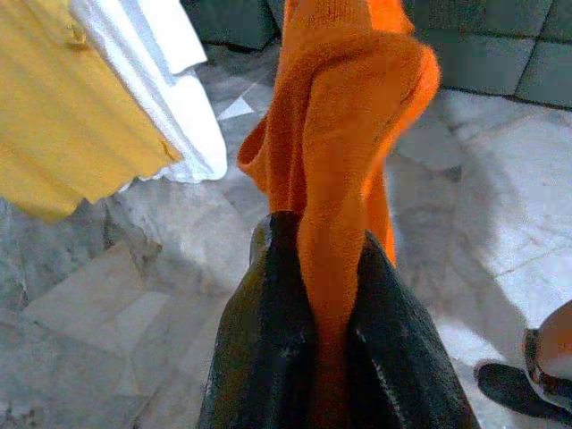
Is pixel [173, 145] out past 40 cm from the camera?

Yes.

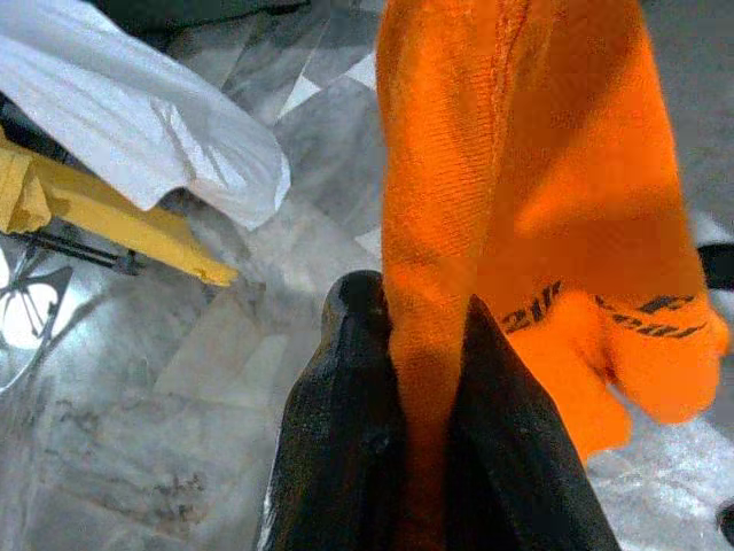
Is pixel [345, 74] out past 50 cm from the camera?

Yes.

